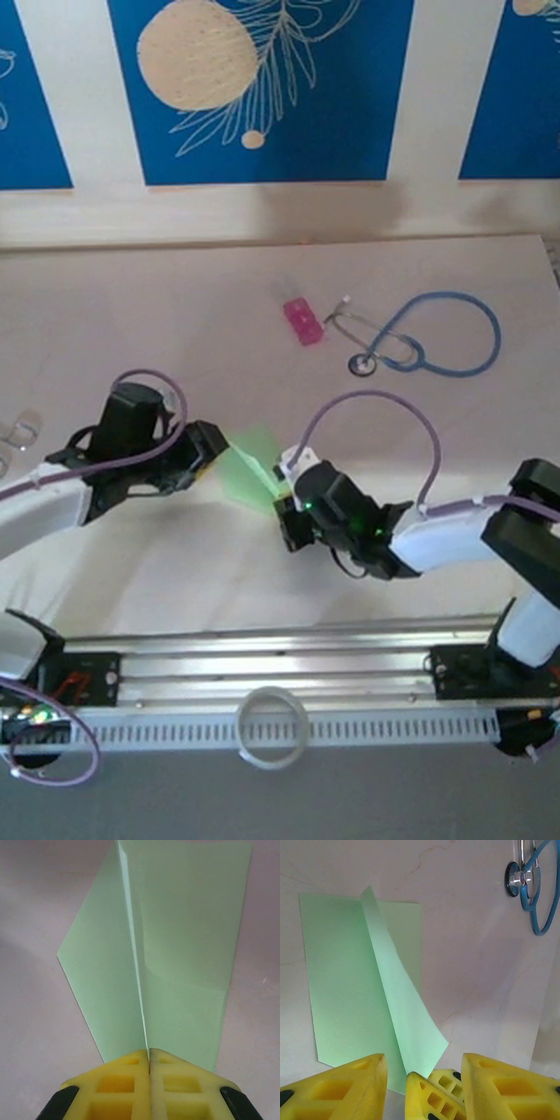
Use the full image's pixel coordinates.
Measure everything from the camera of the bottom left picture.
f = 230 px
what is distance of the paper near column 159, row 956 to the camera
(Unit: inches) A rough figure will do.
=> Around 5 inches.
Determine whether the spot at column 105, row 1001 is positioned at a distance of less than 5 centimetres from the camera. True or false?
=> False.
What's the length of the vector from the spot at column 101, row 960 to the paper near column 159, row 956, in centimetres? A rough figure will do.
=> Around 3 centimetres.
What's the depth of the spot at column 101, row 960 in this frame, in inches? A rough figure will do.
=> Around 5 inches.
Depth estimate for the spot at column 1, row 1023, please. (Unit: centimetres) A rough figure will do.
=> Around 13 centimetres.
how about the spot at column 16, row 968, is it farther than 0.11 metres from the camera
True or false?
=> True.
